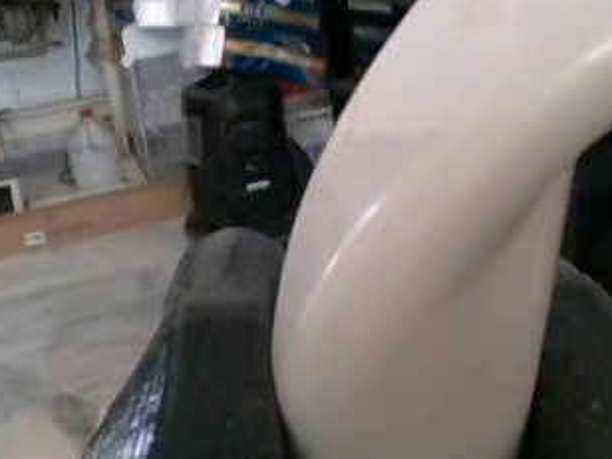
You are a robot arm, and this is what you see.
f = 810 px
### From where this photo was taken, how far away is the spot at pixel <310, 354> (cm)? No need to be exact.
6cm.

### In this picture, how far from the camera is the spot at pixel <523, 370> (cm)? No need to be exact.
6cm or so.

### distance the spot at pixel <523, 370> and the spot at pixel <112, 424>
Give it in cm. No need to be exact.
Best guess: 3cm.

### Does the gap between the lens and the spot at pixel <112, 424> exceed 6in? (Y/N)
N

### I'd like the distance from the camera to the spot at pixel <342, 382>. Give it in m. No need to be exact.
I'd estimate 0.06m.

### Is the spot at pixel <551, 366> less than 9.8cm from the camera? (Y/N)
Y

